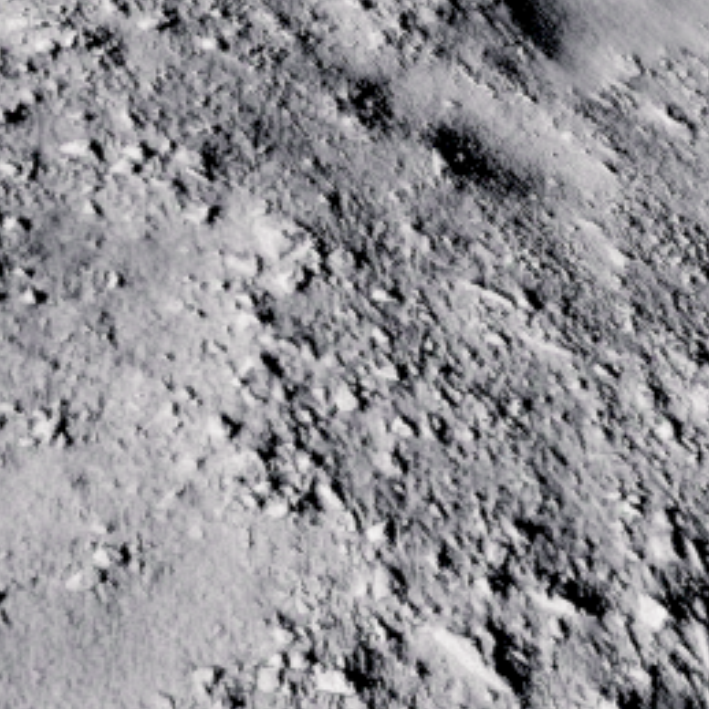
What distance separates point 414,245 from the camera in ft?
8.52

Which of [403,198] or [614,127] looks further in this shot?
[614,127]

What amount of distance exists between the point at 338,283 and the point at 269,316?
0.23 meters

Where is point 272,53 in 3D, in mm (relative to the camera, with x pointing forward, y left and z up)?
(3165, 251, 1041)

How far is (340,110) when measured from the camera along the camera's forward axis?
301 cm

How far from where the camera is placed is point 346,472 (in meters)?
2.01

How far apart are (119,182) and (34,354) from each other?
643mm

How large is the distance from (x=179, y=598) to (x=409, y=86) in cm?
210

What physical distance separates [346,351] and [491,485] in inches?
20.0

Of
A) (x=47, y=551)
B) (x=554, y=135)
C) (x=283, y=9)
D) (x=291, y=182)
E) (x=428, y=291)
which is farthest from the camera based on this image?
(x=283, y=9)

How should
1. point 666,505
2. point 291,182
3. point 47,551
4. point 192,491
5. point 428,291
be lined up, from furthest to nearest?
point 291,182, point 428,291, point 666,505, point 192,491, point 47,551

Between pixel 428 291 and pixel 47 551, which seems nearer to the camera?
pixel 47 551

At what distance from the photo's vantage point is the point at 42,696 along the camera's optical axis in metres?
1.61

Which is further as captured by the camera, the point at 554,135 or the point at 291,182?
the point at 554,135

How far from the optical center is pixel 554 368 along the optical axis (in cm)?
234

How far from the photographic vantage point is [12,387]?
2035 millimetres

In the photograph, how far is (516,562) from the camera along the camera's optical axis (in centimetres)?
191

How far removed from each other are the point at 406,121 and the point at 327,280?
0.90 m

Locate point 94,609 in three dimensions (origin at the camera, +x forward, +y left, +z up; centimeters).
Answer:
(173, 44, -45)

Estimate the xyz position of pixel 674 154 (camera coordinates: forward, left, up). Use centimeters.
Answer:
(326, -126, 79)

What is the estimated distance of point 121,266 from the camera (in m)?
2.33

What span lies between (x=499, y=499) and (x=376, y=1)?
236 centimetres

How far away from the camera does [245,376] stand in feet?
7.06
